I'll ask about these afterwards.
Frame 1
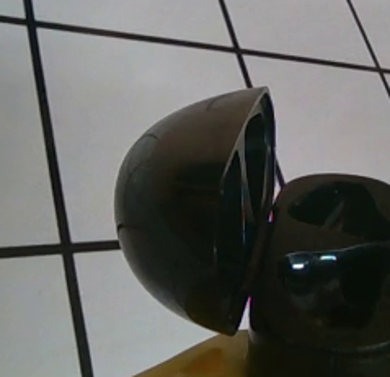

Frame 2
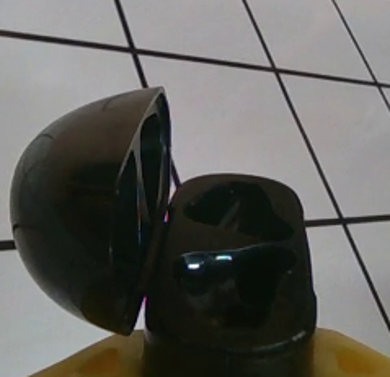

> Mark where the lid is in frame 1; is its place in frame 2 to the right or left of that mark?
left
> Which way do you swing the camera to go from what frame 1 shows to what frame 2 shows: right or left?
right
